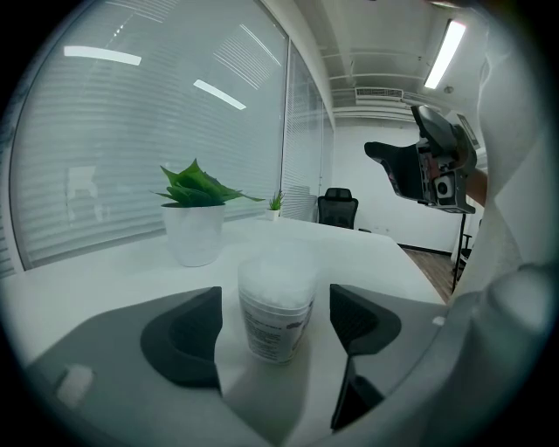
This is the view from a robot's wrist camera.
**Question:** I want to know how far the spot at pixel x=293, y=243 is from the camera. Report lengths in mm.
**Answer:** approx. 324 mm

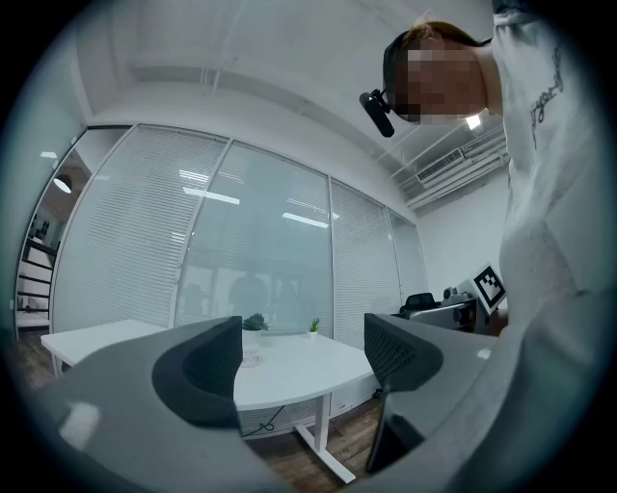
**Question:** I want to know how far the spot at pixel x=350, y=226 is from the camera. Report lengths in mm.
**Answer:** approx. 1438 mm

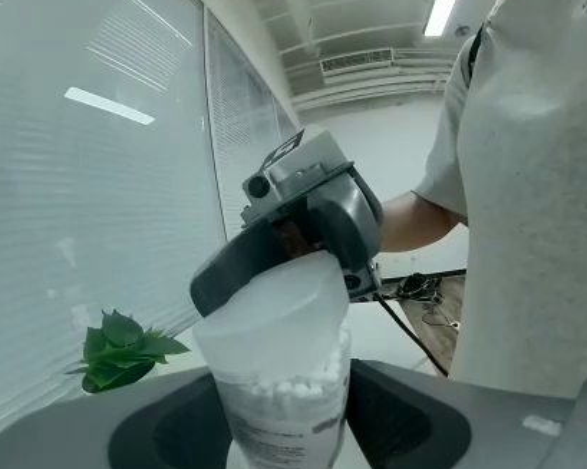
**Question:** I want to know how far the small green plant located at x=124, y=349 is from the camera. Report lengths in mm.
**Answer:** approx. 191 mm

